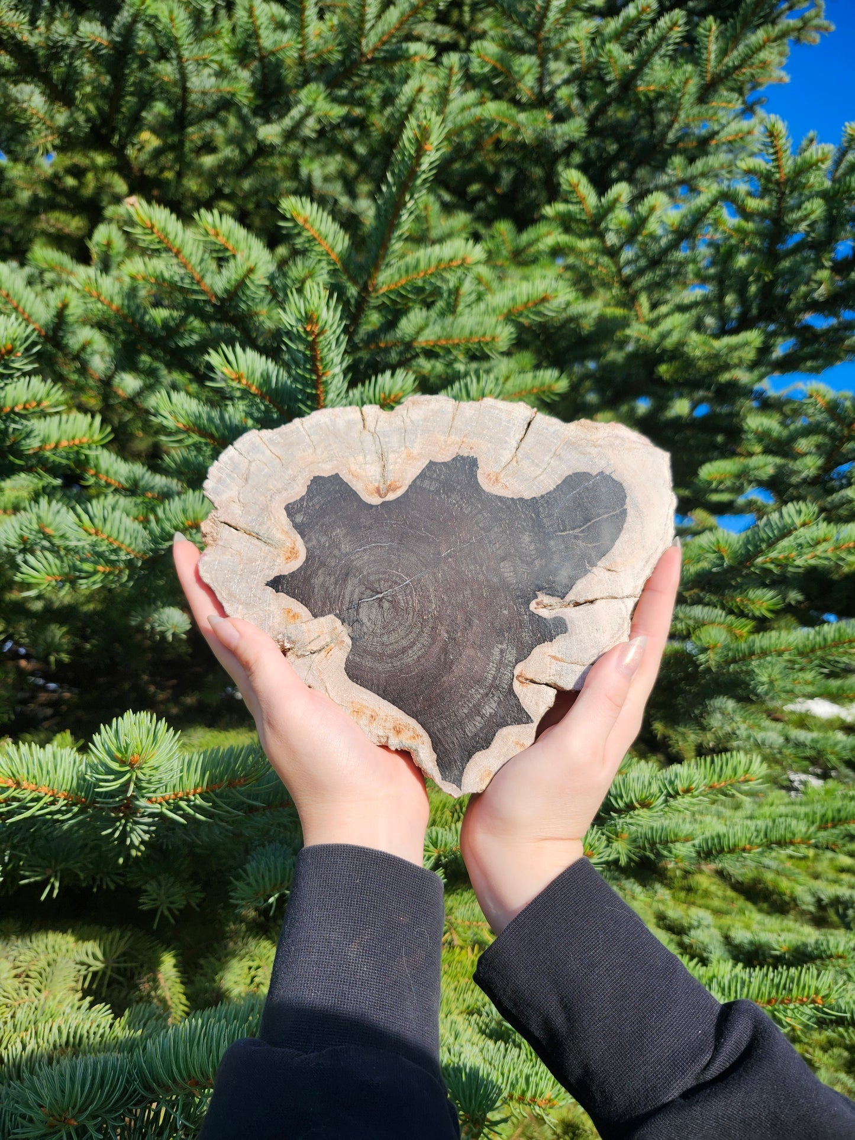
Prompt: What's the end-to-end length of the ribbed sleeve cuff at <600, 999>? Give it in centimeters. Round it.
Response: about 9 cm

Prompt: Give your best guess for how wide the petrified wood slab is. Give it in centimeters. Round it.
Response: about 23 cm

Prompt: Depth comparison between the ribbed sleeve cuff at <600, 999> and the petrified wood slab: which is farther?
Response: the petrified wood slab

